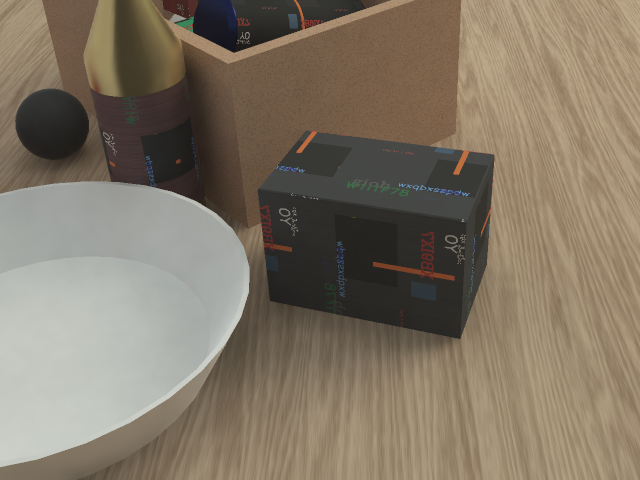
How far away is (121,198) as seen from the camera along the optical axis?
1.800 feet

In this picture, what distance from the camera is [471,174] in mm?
468

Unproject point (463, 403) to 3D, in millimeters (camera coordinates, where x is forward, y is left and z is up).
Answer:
(436, -74, -84)

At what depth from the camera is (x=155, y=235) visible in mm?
541

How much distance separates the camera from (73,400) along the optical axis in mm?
447

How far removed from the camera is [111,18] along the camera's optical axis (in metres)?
0.499

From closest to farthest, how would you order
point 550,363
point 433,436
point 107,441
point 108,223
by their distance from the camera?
point 107,441, point 433,436, point 550,363, point 108,223

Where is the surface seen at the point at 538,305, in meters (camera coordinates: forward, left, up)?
(0.496, -0.128, -0.038)

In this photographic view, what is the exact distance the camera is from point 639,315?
0.484 m

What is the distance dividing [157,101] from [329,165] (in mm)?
118

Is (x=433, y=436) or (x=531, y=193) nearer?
(x=433, y=436)

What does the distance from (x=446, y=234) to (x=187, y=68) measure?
8.75 inches

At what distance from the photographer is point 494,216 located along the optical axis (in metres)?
0.576

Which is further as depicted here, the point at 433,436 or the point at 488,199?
the point at 488,199

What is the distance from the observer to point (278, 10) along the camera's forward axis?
23.78 inches

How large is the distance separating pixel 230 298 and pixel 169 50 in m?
0.159

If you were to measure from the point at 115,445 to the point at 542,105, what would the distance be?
0.471 metres
